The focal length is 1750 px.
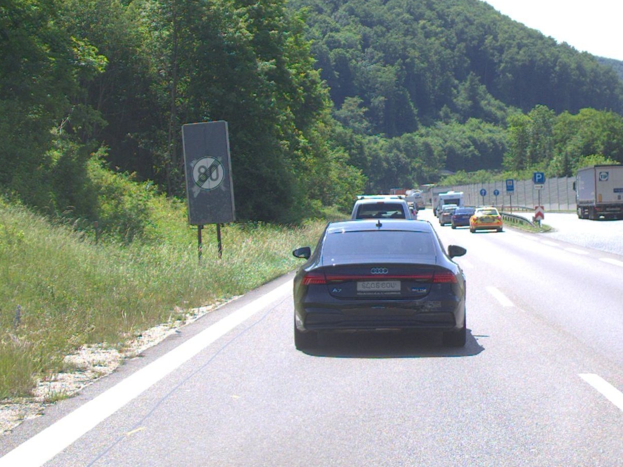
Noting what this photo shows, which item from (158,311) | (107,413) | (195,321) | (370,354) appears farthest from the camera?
(158,311)

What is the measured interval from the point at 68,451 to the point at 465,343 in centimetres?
806

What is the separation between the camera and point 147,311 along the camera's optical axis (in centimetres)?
2690

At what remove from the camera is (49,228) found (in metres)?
34.6

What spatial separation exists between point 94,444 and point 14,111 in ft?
104

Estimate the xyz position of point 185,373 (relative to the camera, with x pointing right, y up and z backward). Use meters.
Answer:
(-1.20, -1.32, -16.69)

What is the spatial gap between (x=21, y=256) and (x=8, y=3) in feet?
50.5

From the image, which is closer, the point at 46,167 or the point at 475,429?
the point at 475,429

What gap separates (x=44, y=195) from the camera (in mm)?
40975

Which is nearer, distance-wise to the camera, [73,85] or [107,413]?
[107,413]

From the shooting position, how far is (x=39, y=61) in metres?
45.6

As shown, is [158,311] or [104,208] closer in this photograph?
[158,311]

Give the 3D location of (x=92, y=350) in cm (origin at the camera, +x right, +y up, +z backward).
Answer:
(-250, -133, -1998)

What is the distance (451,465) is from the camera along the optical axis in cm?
1055

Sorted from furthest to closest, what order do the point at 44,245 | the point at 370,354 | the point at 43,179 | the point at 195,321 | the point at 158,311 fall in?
the point at 43,179
the point at 44,245
the point at 158,311
the point at 195,321
the point at 370,354

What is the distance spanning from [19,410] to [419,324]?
5.05 metres

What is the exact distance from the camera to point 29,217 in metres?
35.3

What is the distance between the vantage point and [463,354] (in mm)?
18539

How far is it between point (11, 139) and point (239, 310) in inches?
638

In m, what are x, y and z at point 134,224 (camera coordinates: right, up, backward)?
(-4.75, 0.24, -47.04)

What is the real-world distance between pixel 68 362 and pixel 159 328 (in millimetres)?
6325

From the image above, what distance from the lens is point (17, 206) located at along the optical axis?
3638 cm

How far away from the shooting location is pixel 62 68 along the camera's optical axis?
45156 mm
